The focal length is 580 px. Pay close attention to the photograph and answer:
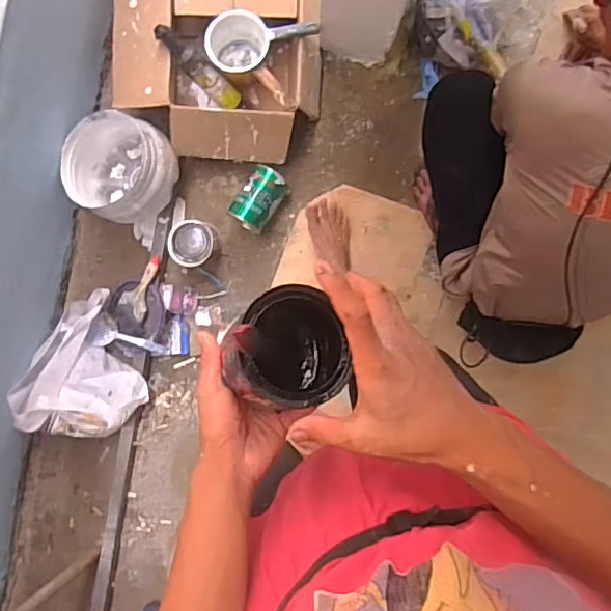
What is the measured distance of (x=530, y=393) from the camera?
1.463 meters

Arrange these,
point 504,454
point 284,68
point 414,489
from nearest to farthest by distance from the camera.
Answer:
point 504,454 → point 414,489 → point 284,68

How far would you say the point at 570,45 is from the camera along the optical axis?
138.4 centimetres

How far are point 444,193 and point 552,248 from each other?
26.2 cm

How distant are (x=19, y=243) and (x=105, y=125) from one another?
371mm

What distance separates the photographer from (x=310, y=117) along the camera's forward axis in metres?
1.369

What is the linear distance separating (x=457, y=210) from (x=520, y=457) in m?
0.805

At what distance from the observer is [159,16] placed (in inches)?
48.67

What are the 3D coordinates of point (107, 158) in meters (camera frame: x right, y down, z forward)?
(-0.511, -0.382, 1.420)

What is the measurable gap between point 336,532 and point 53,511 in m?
1.298

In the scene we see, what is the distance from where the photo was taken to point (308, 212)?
4.467 ft

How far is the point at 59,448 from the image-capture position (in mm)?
1529

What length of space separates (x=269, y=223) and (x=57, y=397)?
26.12 inches

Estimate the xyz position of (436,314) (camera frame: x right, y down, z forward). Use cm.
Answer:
(30.9, 1.5, 143.8)

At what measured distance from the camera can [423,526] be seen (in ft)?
1.512

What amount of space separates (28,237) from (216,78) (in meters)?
0.554

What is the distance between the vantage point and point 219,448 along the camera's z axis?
0.551 m

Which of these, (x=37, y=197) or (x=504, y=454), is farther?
(x=37, y=197)

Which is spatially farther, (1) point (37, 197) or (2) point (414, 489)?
(1) point (37, 197)

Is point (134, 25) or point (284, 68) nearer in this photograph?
point (134, 25)

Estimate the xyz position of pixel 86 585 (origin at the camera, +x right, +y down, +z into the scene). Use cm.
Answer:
(-58.2, 72.9, 154.3)

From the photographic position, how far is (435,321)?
1.439 meters

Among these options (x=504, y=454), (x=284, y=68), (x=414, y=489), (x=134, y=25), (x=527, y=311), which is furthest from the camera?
(x=284, y=68)
